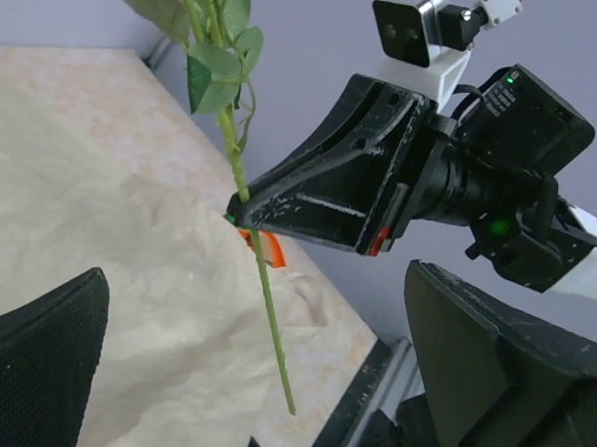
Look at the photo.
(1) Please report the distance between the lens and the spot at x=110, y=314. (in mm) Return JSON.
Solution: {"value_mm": 554}
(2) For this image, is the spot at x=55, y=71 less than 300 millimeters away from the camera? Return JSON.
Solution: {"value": false}
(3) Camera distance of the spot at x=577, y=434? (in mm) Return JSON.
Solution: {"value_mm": 73}
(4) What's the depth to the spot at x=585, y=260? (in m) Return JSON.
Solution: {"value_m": 0.399}
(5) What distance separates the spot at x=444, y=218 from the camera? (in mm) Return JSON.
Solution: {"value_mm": 368}
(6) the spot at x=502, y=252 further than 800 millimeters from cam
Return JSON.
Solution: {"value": false}
